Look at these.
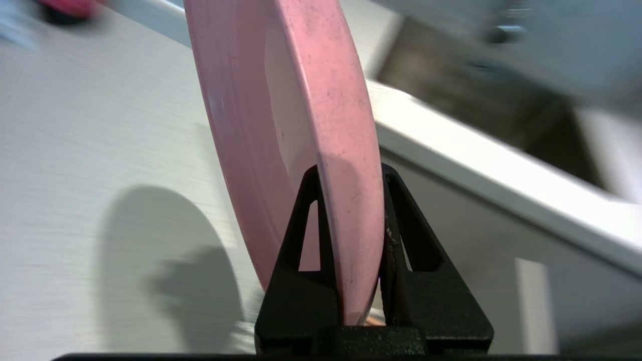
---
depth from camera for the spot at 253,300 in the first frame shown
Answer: Roughly 0.284 m
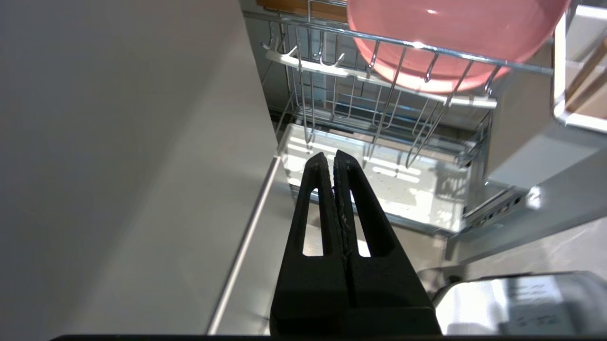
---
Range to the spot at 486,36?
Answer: Roughly 0.328 m
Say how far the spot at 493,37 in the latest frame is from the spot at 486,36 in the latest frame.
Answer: Roughly 0.007 m
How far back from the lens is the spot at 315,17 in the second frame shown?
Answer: Roughly 0.391 m
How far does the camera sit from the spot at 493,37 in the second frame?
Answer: Roughly 0.326 m
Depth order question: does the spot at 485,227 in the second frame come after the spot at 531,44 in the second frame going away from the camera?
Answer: Yes
